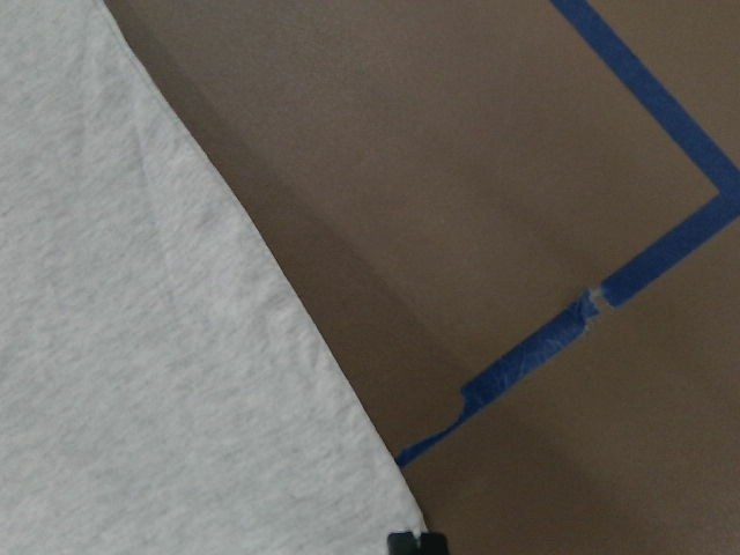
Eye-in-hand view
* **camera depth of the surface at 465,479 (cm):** 18.5
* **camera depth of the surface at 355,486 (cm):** 17.9
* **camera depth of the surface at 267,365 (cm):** 19.3
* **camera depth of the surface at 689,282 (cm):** 18.4
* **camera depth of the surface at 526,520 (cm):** 18.1
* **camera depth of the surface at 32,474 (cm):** 20.1
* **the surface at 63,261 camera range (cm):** 21.0
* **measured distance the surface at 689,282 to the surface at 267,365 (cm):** 15.0
